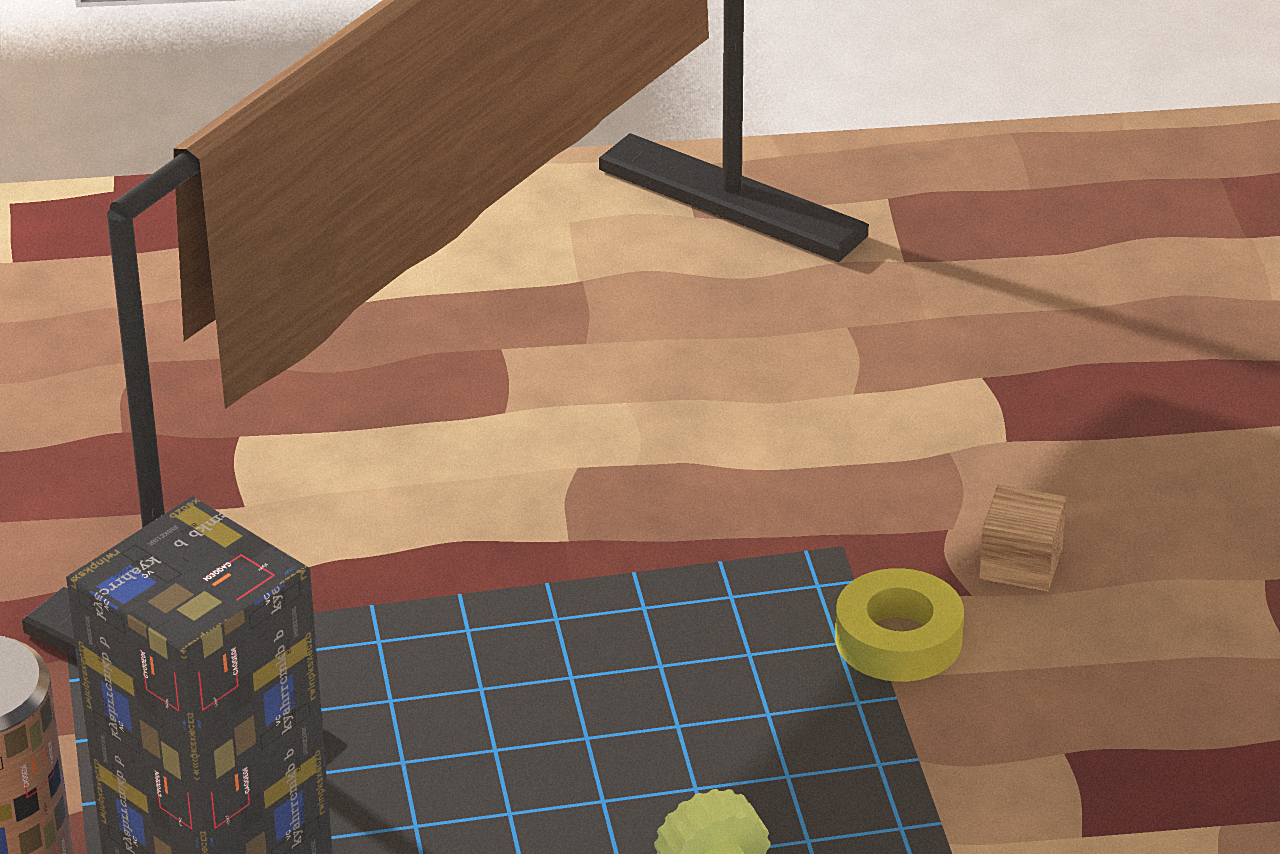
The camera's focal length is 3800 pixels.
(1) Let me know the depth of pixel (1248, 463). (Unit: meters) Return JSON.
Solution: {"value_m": 1.93}
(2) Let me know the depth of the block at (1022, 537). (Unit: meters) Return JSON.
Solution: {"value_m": 1.84}
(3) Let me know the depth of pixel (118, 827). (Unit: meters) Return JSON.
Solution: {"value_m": 1.61}
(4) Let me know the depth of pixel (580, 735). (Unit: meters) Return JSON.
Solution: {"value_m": 1.77}
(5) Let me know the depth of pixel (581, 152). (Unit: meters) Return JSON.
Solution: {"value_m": 2.16}
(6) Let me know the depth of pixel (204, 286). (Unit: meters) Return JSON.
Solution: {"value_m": 1.73}
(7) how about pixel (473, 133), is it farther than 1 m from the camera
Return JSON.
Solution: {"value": true}
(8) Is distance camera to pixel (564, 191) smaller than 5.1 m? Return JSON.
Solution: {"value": true}
